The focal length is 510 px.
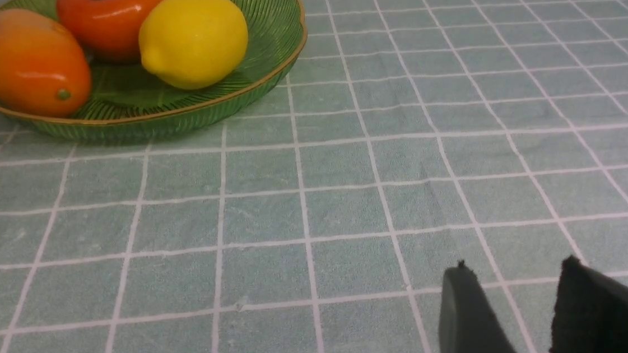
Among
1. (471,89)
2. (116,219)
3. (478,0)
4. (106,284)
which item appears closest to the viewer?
(106,284)

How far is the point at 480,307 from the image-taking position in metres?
0.09

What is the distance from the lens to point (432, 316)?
24.4 centimetres

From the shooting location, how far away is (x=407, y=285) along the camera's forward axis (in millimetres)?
258

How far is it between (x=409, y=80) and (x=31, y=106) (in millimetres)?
268

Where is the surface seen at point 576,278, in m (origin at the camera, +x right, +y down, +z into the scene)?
(0.055, 0.021, 0.106)

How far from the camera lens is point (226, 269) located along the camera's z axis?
26.6 centimetres

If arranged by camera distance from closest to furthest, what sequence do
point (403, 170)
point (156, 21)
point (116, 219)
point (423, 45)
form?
point (116, 219) → point (403, 170) → point (156, 21) → point (423, 45)

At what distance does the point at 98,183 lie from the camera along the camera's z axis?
12.47 inches

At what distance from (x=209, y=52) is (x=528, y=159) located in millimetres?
229

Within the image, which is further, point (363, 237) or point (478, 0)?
point (478, 0)

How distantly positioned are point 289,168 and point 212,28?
11.9 centimetres

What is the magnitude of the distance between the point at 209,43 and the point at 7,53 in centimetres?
12.6

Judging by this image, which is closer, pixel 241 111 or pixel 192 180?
pixel 192 180

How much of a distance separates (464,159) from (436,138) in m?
0.03

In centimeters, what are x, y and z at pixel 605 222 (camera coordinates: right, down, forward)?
(16.5, 2.6, 28.7)

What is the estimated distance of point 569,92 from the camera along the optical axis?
0.39 metres

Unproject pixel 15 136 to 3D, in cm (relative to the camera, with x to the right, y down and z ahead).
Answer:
(-20.4, -2.7, 35.1)

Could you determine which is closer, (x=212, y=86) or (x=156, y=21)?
(x=156, y=21)

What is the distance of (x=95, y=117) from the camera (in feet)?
1.21

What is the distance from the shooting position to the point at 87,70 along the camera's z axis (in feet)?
1.17

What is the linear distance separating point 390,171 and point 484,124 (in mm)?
87

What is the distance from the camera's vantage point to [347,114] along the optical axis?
0.37 metres
